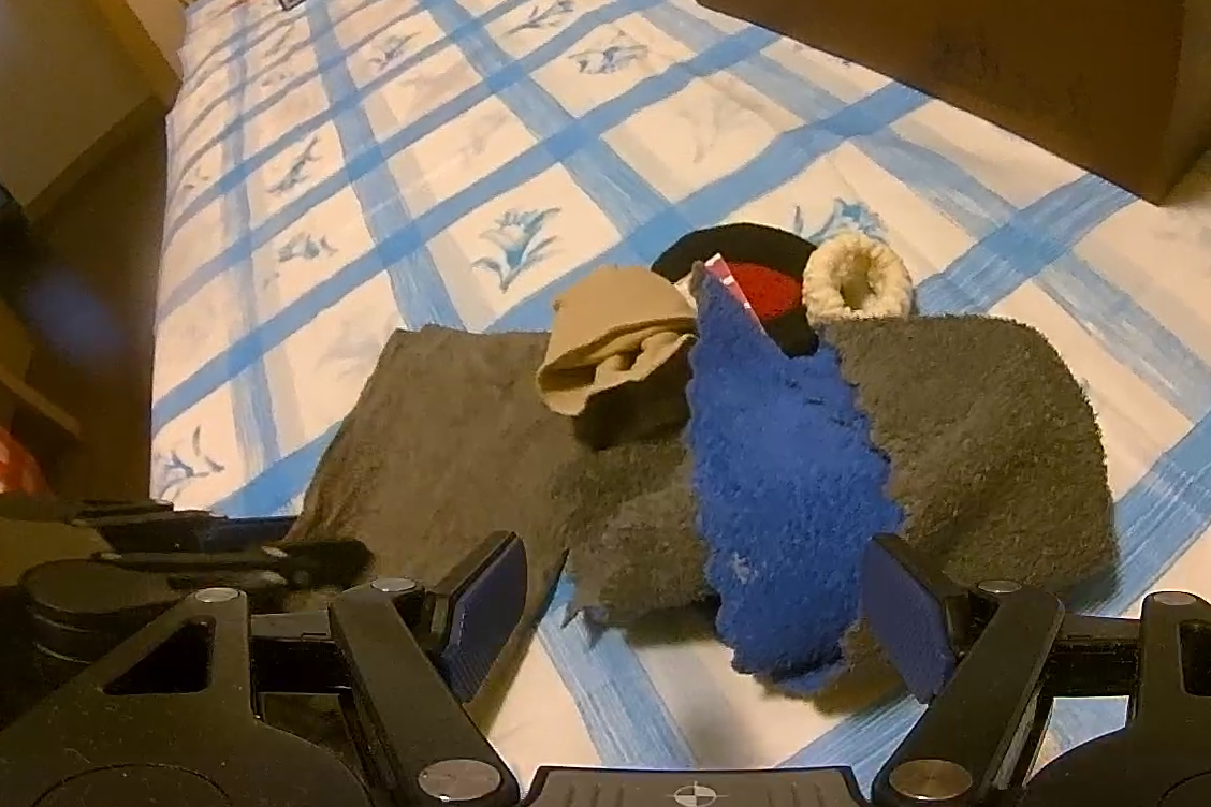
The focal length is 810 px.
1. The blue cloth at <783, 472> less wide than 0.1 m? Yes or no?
yes
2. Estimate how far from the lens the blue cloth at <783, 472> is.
22.1 cm, roughly.
